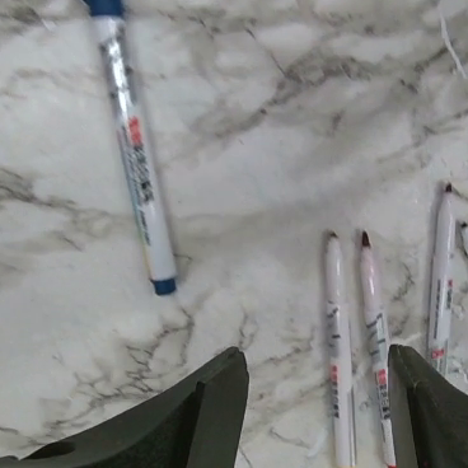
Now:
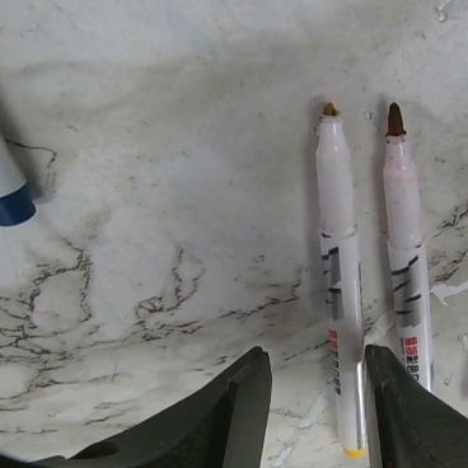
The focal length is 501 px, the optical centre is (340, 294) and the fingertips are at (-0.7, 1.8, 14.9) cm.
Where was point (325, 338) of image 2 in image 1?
[327, 377]
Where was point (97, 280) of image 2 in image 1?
[194, 336]
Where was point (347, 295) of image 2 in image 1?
[343, 339]
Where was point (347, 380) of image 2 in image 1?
[343, 404]
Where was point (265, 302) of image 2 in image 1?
[291, 350]
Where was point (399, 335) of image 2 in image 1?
[374, 371]
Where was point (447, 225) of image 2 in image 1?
[395, 299]
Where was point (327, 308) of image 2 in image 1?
[330, 351]
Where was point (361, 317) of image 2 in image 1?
[351, 357]
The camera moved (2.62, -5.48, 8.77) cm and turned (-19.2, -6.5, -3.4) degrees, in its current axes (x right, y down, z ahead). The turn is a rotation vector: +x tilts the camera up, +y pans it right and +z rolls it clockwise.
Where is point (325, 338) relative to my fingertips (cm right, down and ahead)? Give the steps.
Same point in image 1: (327, 377)
Lens distortion: small
Without the rotation = (327, 377) rotated by (19.2, 6.5, 3.4) degrees = (385, 208)
Disparity in y = 208 - 338 = -130 px
Pixels from centre = 208 - 294 = -86 px
Depth = (focal length * move down - pixels from centre * move ahead) / disparity = (501 * (-5.48) - (-86) * 8.77) / (-130) = (-2745.48 - (-754.22)) / (-130) = -1991.26 / (-130) = 15.3 cm
Right of the camera = (x - centre x) * depth / focal length = (325 - 340) * 15.3 / 501 = -0.5 cm
Down from the camera = (y - centre y) * depth / focal length = (338 - 294) * 15.3 / 501 = 1.3 cm
Offset = (right, down, depth) - fingertips = (-0.5, 1.3, 15.3) - (-0.7, 1.8, 14.9) = (0.2, -0.5, 0.4) cm
Between the fingers? maybe
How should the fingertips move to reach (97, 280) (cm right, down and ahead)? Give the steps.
Same point in image 1: (194, 336)
Lens distortion: small
Without the rotation = (194, 336) rotated by (19.2, 6.5, 3.4) degrees = (254, 159)
Disparity in x = 254 - 97 = 157 px
Pixels from centre = 254 - 340 = -86 px
Depth = (focal length * move right - pixels from centre * move ahead) / disparity = (501 * 2.62 - (-86) * 8.77) / 157 = (1312.62 - (-754.22)) / 157 = 2066.84 / 157 = 13.2 cm
Right of the camera = (x - centre x) * depth / focal length = (97 - 340) * 13.2 / 501 = -6.4 cm
Down from the camera = (y - centre y) * depth / focal length = (280 - 294) * 13.2 / 501 = -0.4 cm
Offset = (right, down, depth) - fingertips = (-6.4, -0.4, 13.2) - (-0.7, 1.8, 14.9) = (-5.7, -2.2, -1.7) cm
Between the fingers? no
